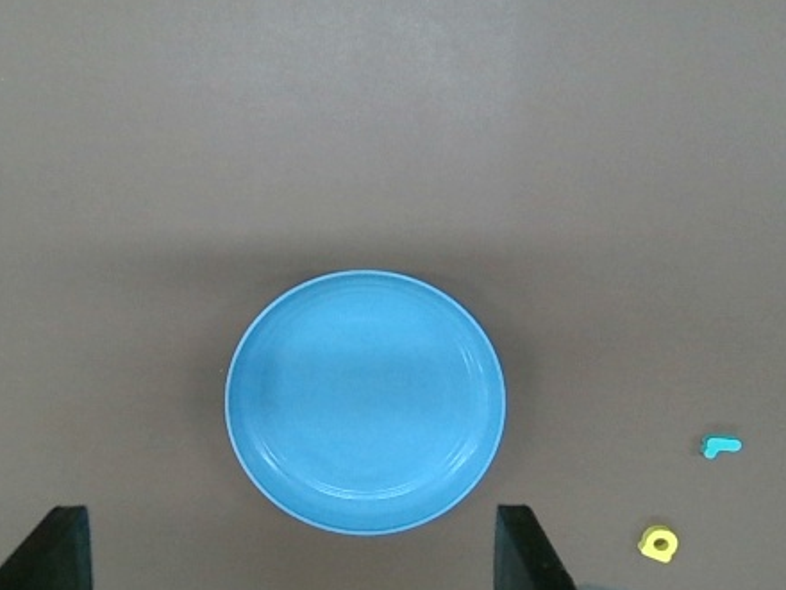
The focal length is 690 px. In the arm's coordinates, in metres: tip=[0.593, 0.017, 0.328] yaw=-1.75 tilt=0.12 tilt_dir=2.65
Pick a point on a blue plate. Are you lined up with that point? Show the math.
Blue plate: pixel (367, 399)
Where the gripper would land: (340, 252)
Offset right in the image ≈ 0.018 m
Offset up in the image ≈ -0.110 m
Image right, in the arm's axes = (cos(yaw), sin(yaw)) = (cos(-1.75), sin(-1.75)) = (-0.178, -0.984)
Image up, in the arm's axes = (-sin(yaw), cos(yaw)) = (0.984, -0.178)
Move = offset right × image right + offset up × image up = 0.018 × (-0.178, -0.984) + (-0.110) × (0.984, -0.178) = (-0.111, 0.002) m
New position = tip + move = (0.593, 0.017) + (-0.111, 0.002) = (0.482, 0.019) m
Distance to move = √((-0.111)² + 0.002²) = 0.111 m
Lined up (within 0.02 m)? 0.111 ≥ 0.02, so no
